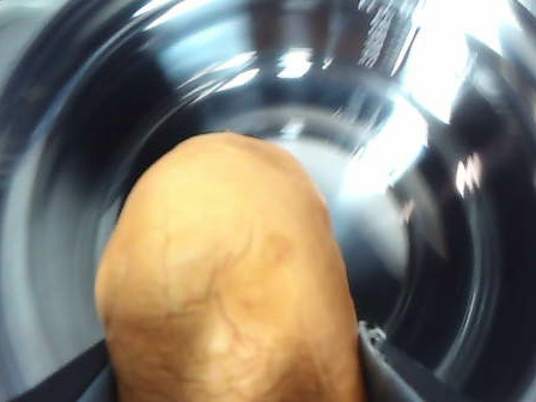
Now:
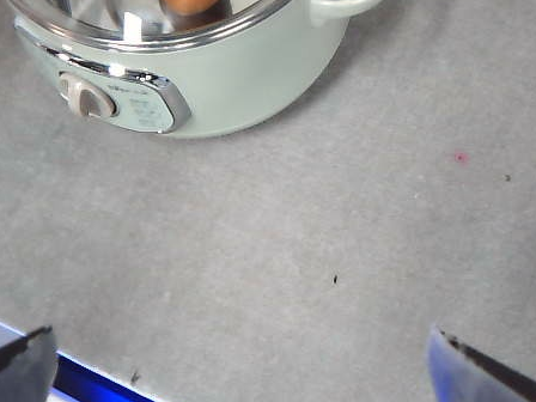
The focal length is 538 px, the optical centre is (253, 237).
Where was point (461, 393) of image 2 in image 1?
on the gripper
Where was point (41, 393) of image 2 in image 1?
on the gripper
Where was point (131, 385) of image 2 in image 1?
out of view
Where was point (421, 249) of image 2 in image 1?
out of view
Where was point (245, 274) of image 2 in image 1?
out of view
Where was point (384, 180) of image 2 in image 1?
out of view
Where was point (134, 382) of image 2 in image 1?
out of view
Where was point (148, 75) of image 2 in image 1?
out of view
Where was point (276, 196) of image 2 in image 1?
out of view
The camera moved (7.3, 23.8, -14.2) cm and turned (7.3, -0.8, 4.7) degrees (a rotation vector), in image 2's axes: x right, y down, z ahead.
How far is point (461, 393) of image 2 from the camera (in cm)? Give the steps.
Same point in image 1: it moves with the camera, so can't triangulate
Estimated depth ≈ 11.6 cm
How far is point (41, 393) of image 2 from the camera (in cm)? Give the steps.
Same point in image 1: it moves with the camera, so can't triangulate
Estimated depth ≈ 11.7 cm
